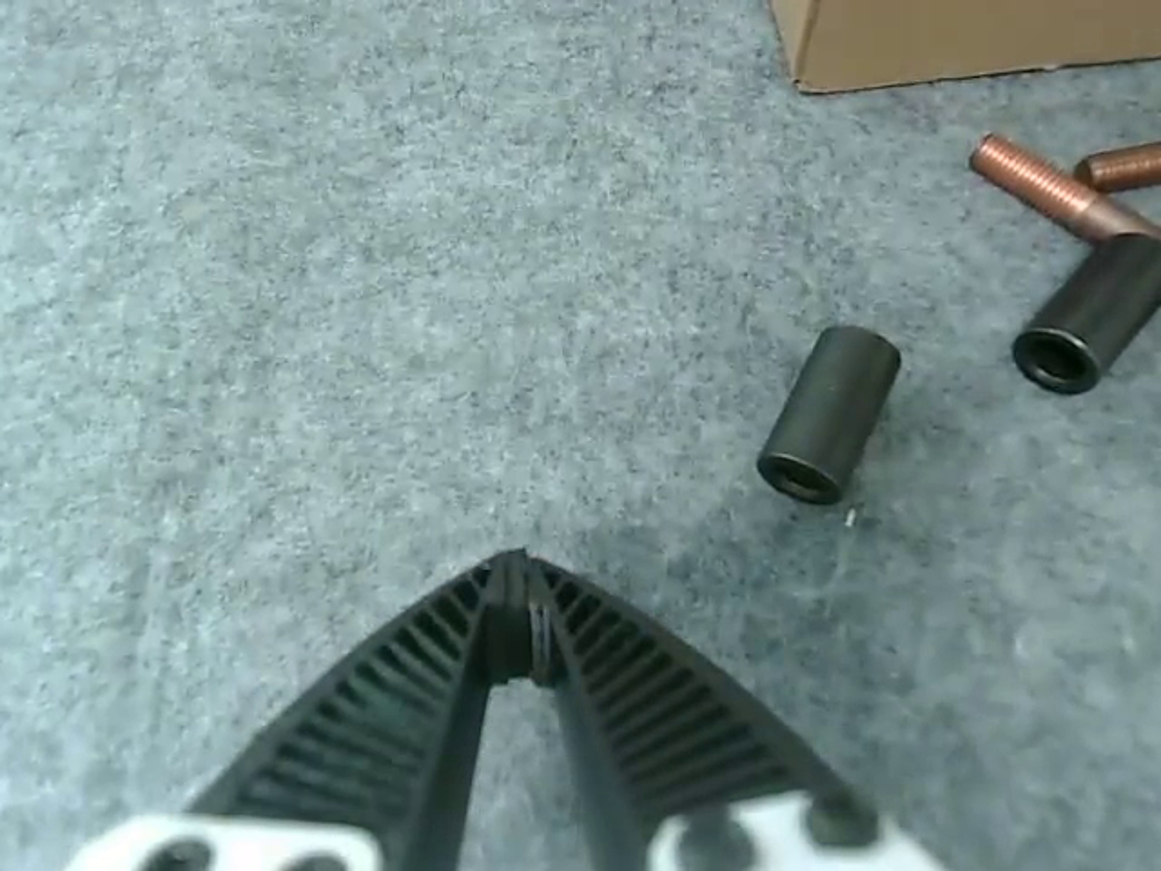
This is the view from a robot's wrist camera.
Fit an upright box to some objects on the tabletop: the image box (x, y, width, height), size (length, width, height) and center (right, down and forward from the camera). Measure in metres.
black metal cylinder: [758, 327, 144, 177]; [0.034, 0.017, 0.016]; [0.051, -0.004, 0.169] m

